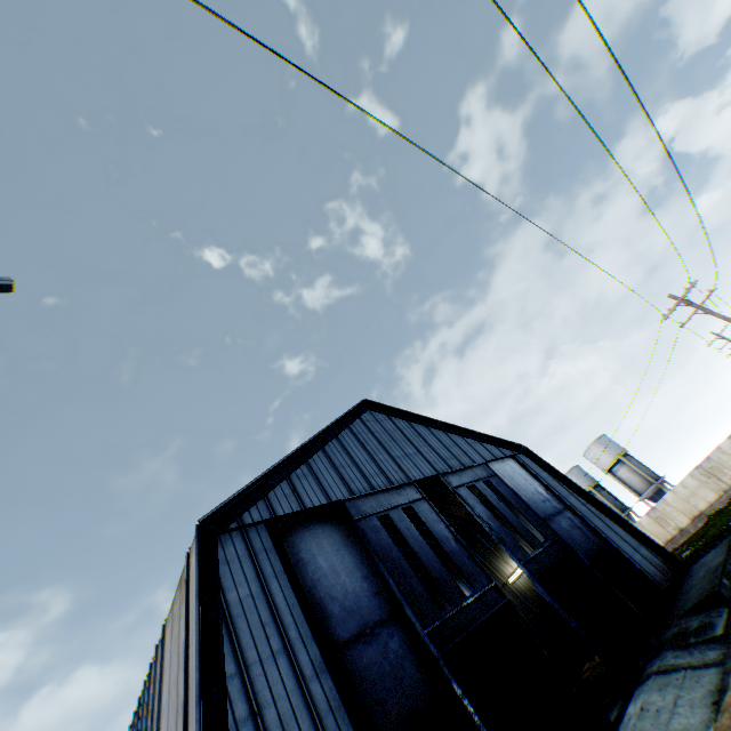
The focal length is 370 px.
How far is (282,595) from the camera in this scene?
1125 centimetres

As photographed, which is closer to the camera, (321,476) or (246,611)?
(246,611)

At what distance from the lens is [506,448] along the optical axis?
26219mm

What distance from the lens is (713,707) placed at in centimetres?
1017

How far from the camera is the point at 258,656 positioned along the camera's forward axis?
9.69m

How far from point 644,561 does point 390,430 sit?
16.6 m

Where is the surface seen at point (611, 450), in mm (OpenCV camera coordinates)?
(31609, 10928, 46938)

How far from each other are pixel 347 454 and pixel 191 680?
10399mm

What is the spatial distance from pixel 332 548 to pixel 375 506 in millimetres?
2676

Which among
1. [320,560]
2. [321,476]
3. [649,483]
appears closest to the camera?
[320,560]

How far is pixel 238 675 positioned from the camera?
9164 millimetres

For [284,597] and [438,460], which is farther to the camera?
[438,460]

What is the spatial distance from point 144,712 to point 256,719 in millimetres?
10562

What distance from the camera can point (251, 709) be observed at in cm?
873

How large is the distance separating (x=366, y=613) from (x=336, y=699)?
2911 millimetres

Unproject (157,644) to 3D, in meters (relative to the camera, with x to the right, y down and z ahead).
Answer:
(-8.26, 11.06, 14.48)

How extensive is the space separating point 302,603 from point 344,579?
234 centimetres

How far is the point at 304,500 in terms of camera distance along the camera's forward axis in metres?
14.7

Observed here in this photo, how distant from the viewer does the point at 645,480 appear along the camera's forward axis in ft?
146

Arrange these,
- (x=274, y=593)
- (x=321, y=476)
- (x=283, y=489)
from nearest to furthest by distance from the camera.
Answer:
(x=274, y=593) → (x=283, y=489) → (x=321, y=476)

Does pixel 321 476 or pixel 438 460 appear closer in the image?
pixel 321 476

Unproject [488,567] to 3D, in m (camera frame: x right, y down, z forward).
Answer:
(9.96, 16.36, 29.66)

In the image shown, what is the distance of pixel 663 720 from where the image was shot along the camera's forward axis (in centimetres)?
1062
